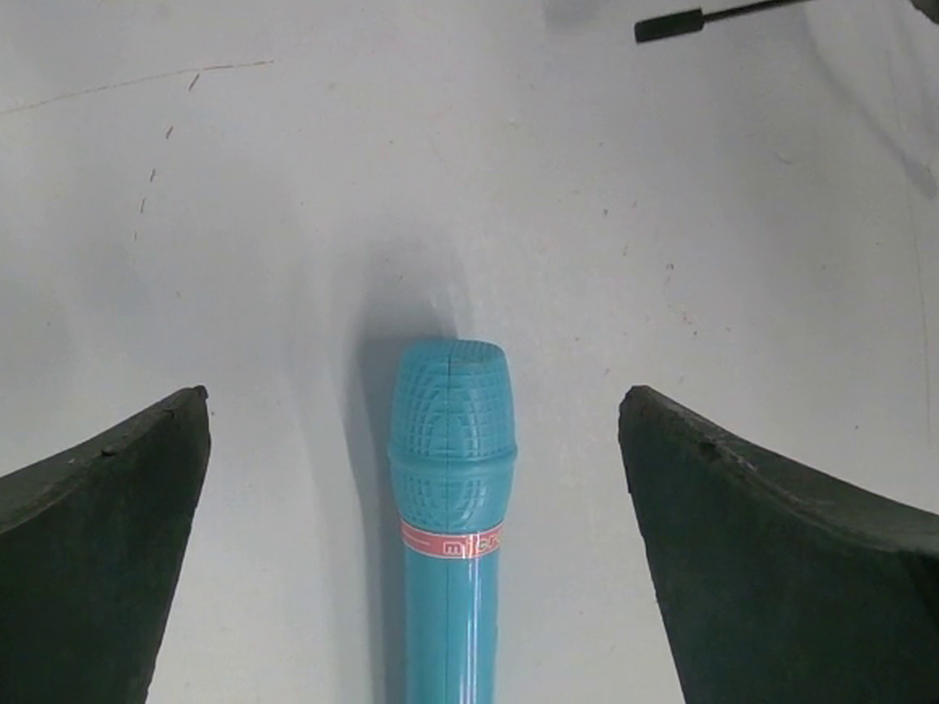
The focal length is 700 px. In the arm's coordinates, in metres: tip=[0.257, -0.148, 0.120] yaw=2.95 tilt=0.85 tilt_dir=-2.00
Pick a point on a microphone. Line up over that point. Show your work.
Microphone: at (452, 445)
Going straight down, the gripper lands at: (341, 352)
Gap right in the picture ≈ 0.030 m
Gap up in the picture ≈ -0.027 m
Picture right, in the arm's axes = (cos(yaw), sin(yaw)) = (cos(2.95), sin(2.95)) = (-0.982, 0.190)
Picture up, in the arm's axes = (-sin(yaw), cos(yaw)) = (-0.190, -0.982)
Move = gap right × picture right + gap up × picture up = 0.030 × (-0.982, 0.190) + (-0.027) × (-0.190, -0.982) = (-0.024, 0.032) m
New position = tip + move = (0.257, -0.148) + (-0.024, 0.032) = (0.233, -0.116) m
Length of the move = √((-0.024)² + 0.032²) = 0.040 m
Lined up before the move (within 0.02 m)? 0.040 ≥ 0.02, so no
